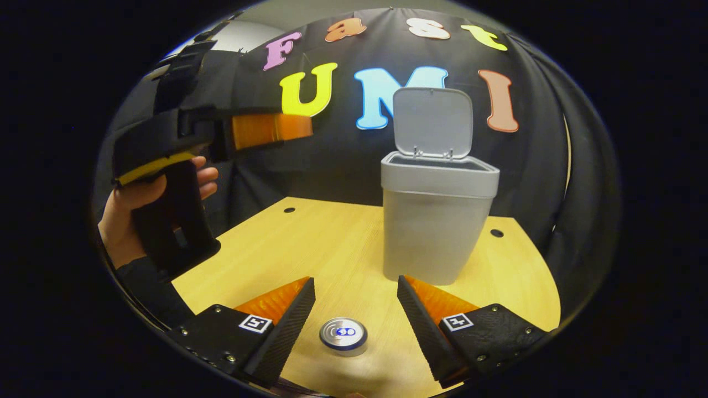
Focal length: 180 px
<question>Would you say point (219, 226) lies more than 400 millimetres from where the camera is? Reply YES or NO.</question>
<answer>YES</answer>
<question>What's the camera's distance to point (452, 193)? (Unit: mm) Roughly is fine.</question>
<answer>219 millimetres from the camera.</answer>
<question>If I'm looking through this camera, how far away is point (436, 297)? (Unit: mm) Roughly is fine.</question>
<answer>Looks like 98 millimetres.</answer>
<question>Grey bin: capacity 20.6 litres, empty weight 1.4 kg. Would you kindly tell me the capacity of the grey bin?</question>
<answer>20.6 litres.</answer>
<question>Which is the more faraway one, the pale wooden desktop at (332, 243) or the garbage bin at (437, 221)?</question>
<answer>The pale wooden desktop lies farther out.</answer>
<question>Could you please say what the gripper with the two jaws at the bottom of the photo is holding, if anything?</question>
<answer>It isn't holding anything; its jaws are open.</answer>
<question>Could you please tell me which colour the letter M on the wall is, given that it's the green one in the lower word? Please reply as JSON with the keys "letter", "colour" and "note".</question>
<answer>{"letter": "M", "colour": "blue", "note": "The M in the lower word is blue, not green."}</answer>
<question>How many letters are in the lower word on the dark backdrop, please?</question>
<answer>Three letters.</answer>
